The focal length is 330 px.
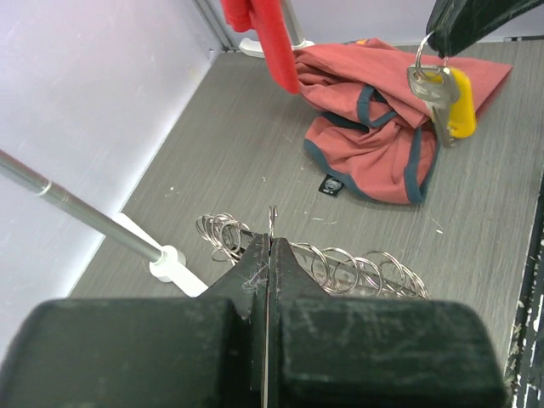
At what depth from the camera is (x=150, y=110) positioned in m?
0.754

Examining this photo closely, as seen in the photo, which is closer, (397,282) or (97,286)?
(397,282)

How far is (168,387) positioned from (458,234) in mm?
467

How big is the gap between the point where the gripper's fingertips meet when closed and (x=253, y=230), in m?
0.405

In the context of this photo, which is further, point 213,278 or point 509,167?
point 213,278

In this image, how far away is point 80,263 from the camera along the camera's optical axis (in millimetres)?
678

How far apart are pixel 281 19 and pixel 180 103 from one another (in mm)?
450

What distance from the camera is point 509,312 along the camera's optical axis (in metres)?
0.365

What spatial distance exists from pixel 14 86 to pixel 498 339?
2.537 ft

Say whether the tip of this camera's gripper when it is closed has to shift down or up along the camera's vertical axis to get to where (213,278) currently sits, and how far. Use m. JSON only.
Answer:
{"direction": "down", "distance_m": 0.101}

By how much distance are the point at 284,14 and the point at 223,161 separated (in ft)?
0.981

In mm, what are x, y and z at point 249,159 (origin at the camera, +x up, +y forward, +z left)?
(88, 634, 43)

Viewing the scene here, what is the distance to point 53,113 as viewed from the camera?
59.4 cm

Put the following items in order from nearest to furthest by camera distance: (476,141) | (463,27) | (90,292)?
(463,27) < (476,141) < (90,292)

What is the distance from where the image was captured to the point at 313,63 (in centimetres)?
54.0

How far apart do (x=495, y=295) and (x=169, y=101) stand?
29.07 inches

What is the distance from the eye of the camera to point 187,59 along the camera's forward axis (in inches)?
31.84

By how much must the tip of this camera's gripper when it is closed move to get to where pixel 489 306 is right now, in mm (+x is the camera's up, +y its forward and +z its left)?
(-98, 226, -250)

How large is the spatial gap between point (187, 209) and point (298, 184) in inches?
8.85

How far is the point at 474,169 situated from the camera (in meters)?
0.456

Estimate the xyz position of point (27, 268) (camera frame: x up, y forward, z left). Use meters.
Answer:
(-0.115, 0.606, 0.451)

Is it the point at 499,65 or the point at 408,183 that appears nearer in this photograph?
the point at 408,183

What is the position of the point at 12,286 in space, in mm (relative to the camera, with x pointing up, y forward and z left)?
(-144, 591, 467)

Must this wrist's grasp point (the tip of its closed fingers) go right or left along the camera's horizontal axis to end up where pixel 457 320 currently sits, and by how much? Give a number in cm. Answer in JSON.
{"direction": "right", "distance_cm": 2.2}

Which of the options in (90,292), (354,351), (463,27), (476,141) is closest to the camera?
(354,351)

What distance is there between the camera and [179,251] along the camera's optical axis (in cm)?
57.4

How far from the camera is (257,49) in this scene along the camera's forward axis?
772 mm
